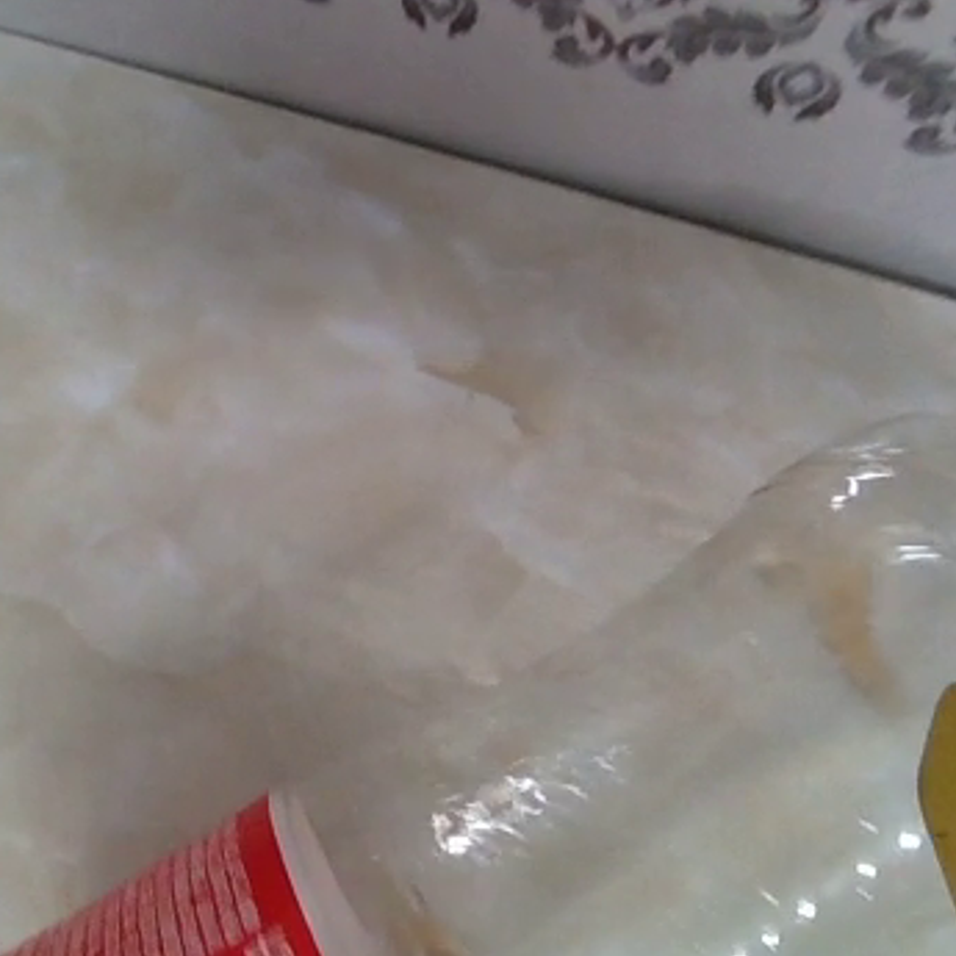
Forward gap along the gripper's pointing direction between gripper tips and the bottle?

Roughly 5.7 cm.

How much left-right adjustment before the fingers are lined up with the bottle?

4.8 cm right or so.

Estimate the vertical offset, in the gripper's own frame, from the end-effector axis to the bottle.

It's 7.5 cm down.

